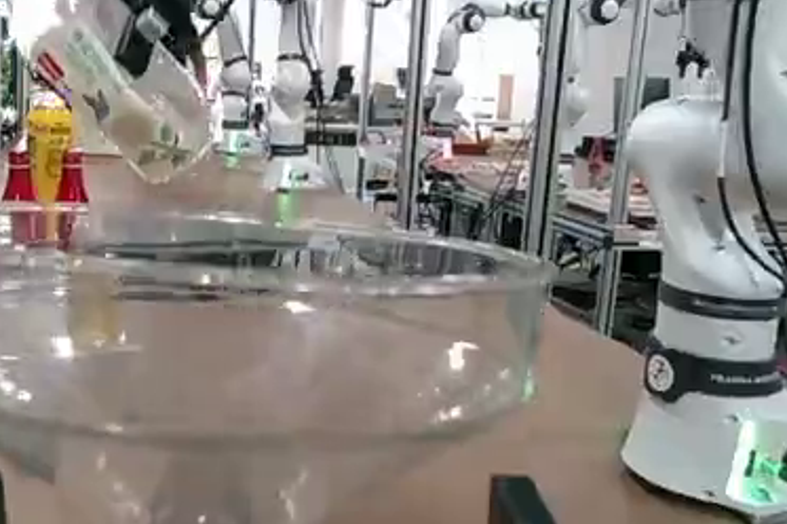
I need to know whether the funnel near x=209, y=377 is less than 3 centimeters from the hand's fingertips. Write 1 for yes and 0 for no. 0
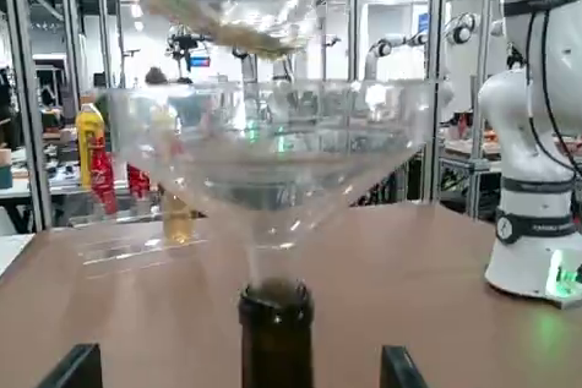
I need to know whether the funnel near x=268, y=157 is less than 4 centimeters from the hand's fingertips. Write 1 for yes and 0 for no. 0
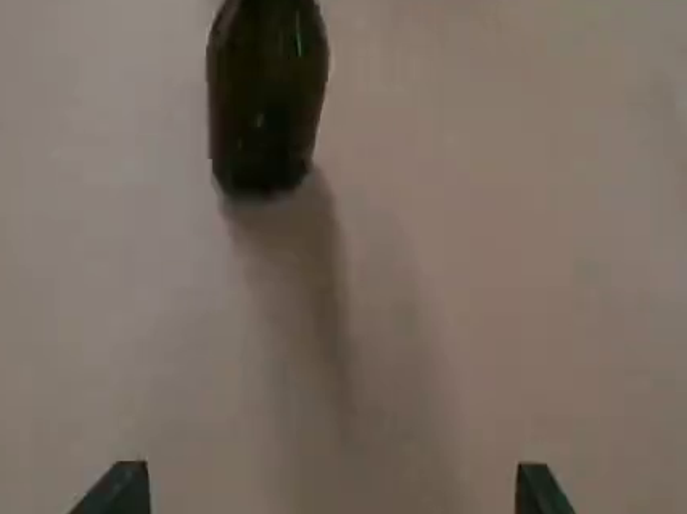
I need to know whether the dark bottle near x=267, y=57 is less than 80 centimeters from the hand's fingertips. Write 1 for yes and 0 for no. 1
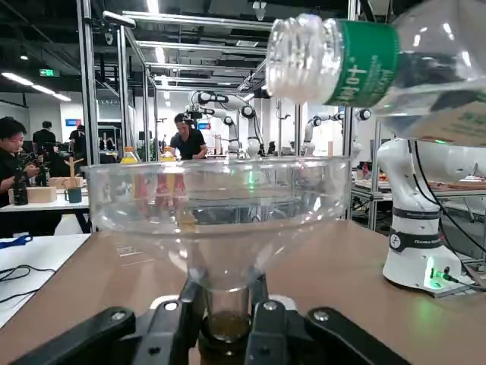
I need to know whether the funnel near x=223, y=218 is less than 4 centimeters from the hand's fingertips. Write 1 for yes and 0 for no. 0
